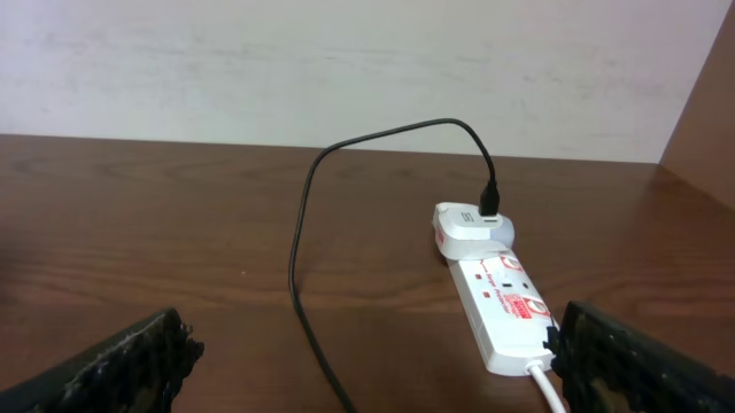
Measured in 3D, the distance from the charger at (295,252) to the spot at pixel (590,373) is 307 millimeters.
From the lens, the spot at pixel (710,176) is about 556 millimeters away.
In camera coordinates, the spot at pixel (179,108) has a depth of 573 millimeters.
Straight-line distance, the spot at pixel (726,126) to the spot at pixel (372,230): 545 millimeters.
The depth of the spot at pixel (372,230) minus the depth of the charger at (295,252) comes out to 56 millimeters.
Of the pair the spot at pixel (504,185) and the spot at pixel (590,373), the one farther out is the spot at pixel (504,185).
The distance from the camera to the spot at pixel (726,126) is 534 millimeters.
